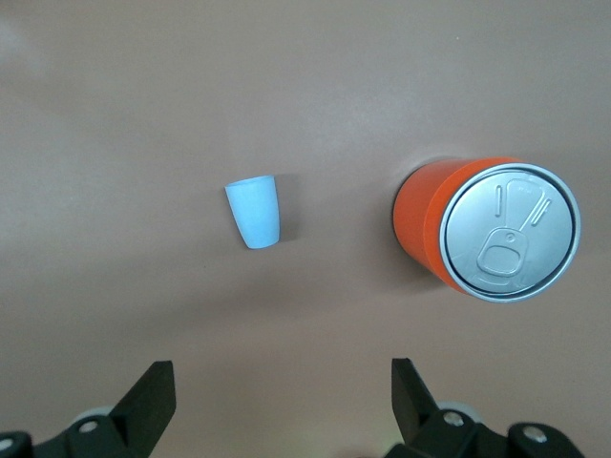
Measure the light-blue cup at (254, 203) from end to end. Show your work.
Real span ≈ 11.0 cm
Opposite edges: (248, 178), (265, 246)
Span in the image = √((265 − 248)² + (246 − 178)²) = 70 px
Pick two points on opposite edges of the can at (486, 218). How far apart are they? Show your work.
Real span ≈ 17.3 cm
Opposite edges: (486, 158), (486, 300)
Span in the image = 300 − 158 = 142 px
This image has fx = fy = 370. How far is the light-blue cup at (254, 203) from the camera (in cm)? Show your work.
Depth = focal length × real span / span in the image = 370 × 11.0 / 70 = 58.1 cm
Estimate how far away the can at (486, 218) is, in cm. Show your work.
Depth = focal length × real span / span in the image = 370 × 17.3 / 142 = 45.1 cm
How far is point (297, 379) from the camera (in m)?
0.68
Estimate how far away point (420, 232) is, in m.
0.49
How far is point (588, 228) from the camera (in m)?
0.62
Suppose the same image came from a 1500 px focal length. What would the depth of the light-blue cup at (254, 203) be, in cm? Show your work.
Depth = focal length × real span / span in the image = 1500 × 11.0 / 70 = 235.7 cm
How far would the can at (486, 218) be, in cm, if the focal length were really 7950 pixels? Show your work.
Depth = focal length × real span / span in the image = 7950 × 17.3 / 142 = 968.6 cm
